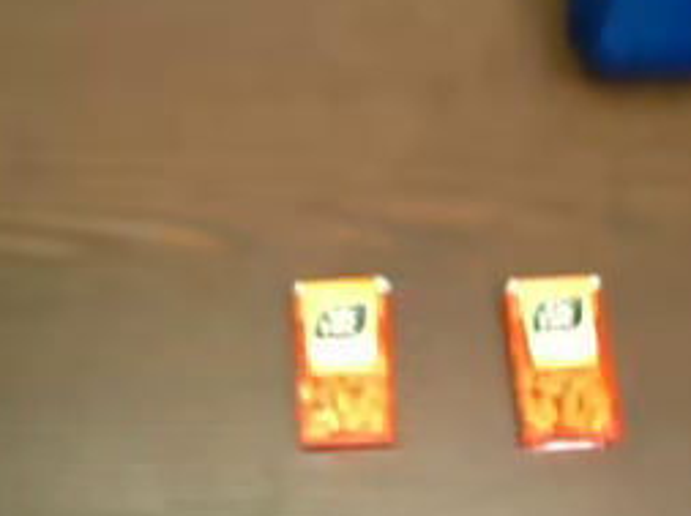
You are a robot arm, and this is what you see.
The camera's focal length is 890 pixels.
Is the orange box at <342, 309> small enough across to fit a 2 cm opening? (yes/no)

no

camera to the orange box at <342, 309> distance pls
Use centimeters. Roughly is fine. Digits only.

35

